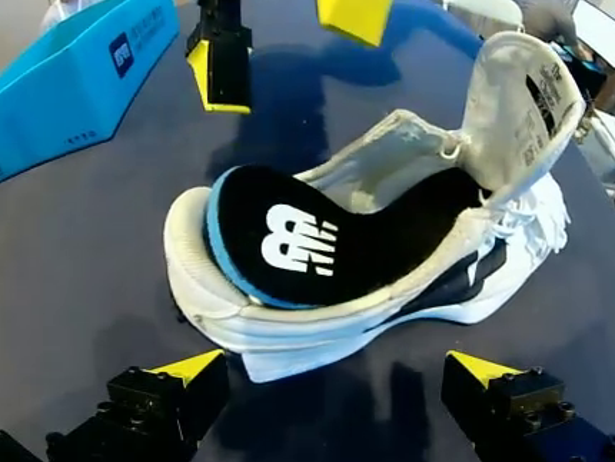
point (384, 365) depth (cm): 17.8
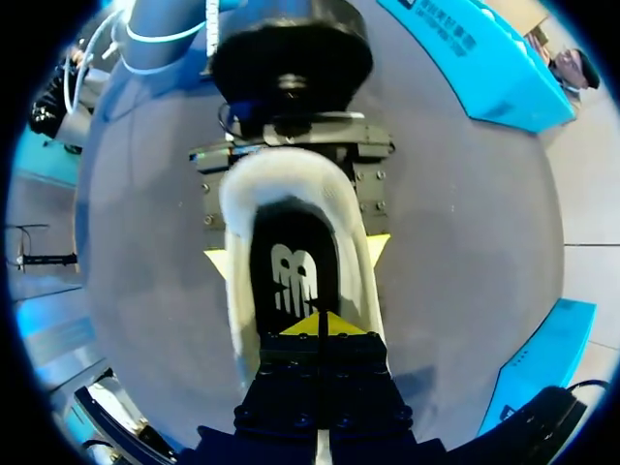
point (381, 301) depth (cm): 17.6
